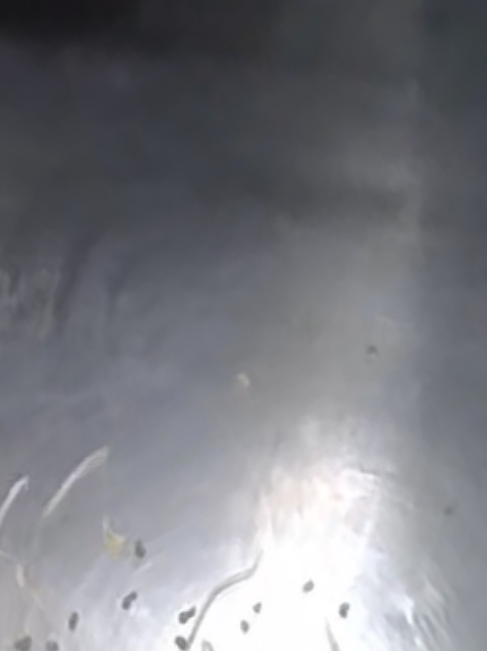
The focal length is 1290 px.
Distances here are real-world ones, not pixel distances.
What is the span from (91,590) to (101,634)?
0.073 feet

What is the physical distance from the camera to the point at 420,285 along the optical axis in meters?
0.771

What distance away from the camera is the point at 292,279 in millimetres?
760

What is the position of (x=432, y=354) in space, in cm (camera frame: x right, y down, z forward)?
(10.6, 1.5, 73.5)

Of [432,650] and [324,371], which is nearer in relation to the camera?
[432,650]

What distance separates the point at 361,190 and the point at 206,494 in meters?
0.256

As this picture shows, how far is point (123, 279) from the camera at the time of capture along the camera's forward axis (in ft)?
2.442

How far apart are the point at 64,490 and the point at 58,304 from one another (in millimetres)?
122

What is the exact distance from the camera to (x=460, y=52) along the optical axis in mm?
918

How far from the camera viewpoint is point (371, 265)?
2.551 feet

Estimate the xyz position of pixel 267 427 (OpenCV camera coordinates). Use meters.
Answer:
(0.012, 0.053, 0.688)

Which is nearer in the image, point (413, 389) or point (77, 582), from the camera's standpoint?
point (77, 582)

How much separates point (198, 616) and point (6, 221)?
27.3 centimetres

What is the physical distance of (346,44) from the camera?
90.6 cm

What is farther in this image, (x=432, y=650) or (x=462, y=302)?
(x=462, y=302)

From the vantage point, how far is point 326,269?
2.520 ft

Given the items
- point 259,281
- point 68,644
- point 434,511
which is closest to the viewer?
point 68,644

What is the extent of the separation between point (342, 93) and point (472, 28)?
12.8 cm

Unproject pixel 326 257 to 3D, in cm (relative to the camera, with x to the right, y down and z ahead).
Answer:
(4.9, -4.1, 77.6)

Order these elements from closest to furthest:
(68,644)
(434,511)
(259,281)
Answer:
(68,644)
(434,511)
(259,281)

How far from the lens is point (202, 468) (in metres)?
0.664

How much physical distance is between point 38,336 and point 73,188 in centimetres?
11.8

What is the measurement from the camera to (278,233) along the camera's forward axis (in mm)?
784
